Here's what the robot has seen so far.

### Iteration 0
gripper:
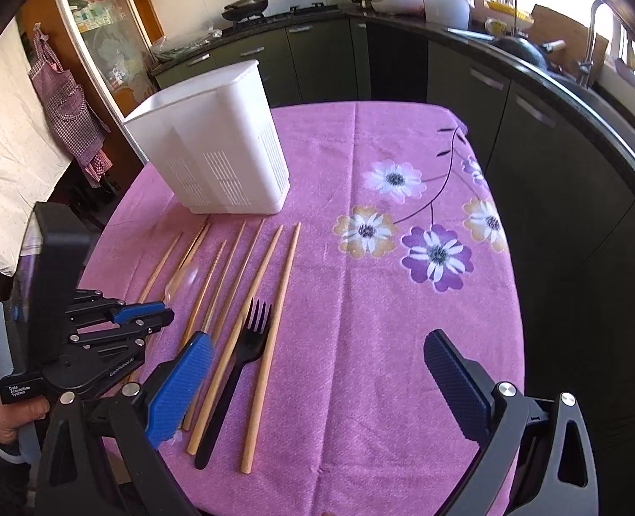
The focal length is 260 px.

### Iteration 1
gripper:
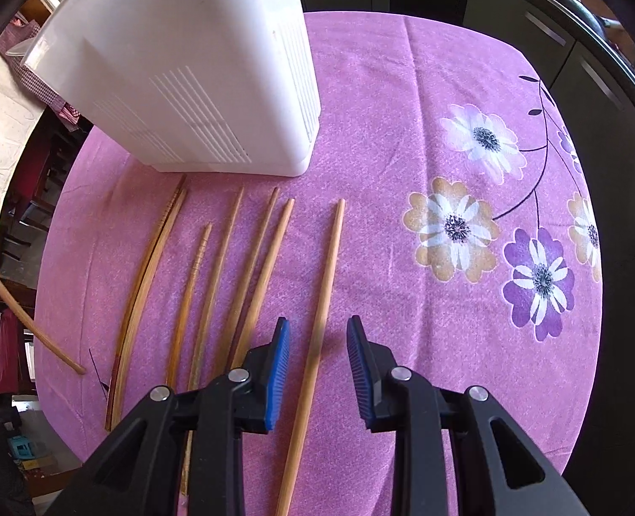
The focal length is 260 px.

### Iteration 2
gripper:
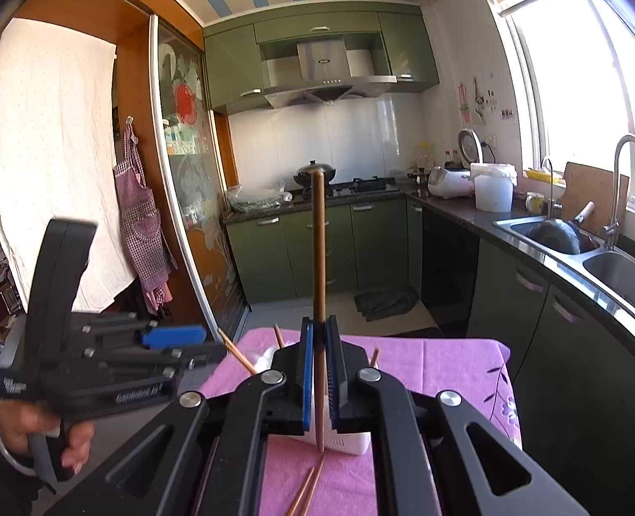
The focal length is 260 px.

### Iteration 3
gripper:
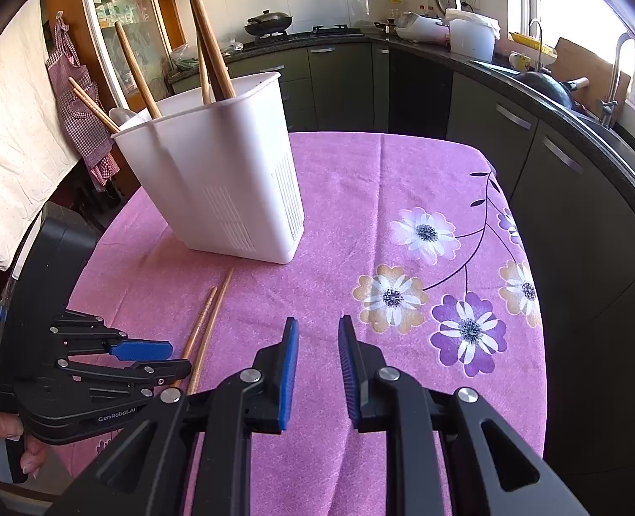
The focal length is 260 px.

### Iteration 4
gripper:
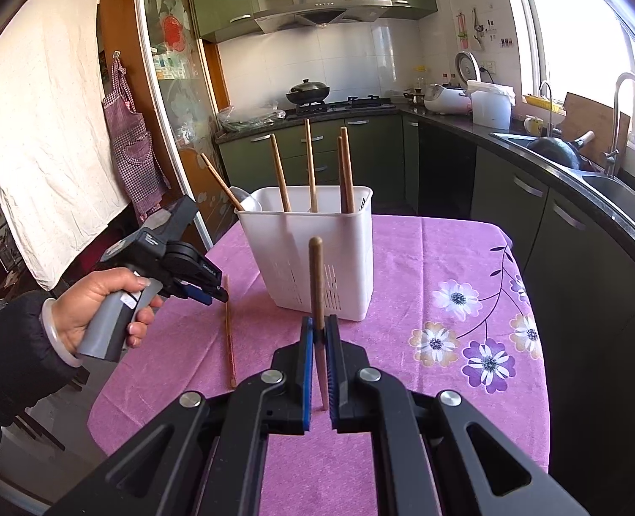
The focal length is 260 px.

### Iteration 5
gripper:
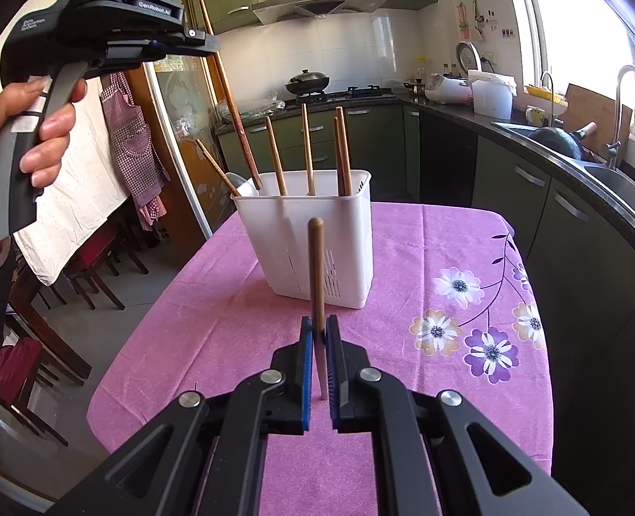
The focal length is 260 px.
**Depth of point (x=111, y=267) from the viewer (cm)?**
182.1 cm

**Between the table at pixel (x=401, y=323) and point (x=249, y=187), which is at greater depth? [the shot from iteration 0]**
point (x=249, y=187)

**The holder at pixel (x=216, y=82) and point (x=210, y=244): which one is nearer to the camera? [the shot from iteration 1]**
the holder at pixel (x=216, y=82)

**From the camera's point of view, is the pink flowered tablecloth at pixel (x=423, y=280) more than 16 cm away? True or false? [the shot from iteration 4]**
true

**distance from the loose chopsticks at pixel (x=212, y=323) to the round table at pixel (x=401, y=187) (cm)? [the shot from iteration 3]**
25.4 cm

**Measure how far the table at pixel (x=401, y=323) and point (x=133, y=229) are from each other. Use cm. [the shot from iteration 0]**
38.8 cm

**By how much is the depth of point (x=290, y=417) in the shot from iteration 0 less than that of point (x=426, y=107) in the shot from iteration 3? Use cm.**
73.0 cm

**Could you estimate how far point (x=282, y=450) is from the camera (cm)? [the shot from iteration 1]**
11.9 cm

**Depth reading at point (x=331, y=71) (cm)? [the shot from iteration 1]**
18.2 cm

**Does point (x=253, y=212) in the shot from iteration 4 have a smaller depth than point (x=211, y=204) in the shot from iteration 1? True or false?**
false

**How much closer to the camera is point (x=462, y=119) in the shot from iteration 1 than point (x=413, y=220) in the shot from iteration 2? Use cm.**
148.8 cm

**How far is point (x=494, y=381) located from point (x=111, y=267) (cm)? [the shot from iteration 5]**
262.1 cm

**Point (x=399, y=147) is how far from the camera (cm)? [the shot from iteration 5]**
167.2 cm

